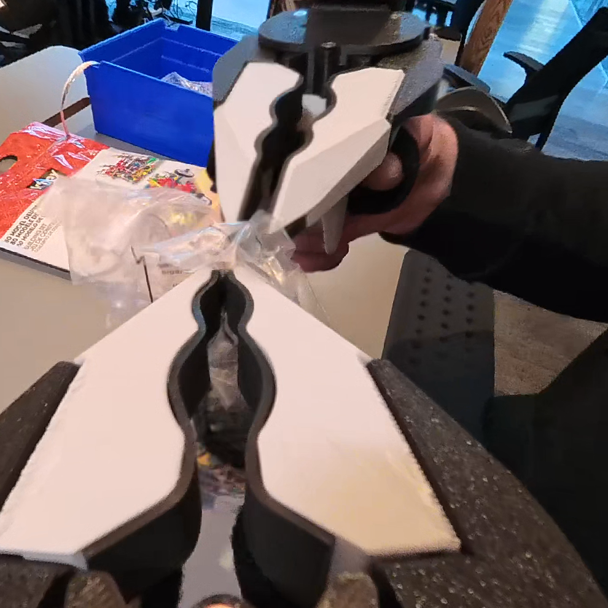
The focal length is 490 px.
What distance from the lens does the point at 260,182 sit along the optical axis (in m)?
0.159

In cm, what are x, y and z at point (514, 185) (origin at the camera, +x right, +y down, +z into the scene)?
(12.6, -7.3, 33.5)

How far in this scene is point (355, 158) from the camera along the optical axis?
16.8 centimetres

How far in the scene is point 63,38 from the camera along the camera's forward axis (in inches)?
116.42

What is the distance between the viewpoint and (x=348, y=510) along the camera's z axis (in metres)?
0.069

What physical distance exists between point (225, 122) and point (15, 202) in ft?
1.400

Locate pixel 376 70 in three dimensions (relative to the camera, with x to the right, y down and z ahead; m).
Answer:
(0.026, -0.091, 0.203)

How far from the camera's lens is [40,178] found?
0.538 metres

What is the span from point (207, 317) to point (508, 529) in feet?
0.240

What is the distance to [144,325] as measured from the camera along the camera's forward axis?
0.101m

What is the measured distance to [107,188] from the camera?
20.5cm

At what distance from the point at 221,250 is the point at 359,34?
0.137m

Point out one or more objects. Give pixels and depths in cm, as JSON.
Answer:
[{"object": "red packaging card", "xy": [5, 188], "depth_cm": 51.0}]

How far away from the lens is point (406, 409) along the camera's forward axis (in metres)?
0.087
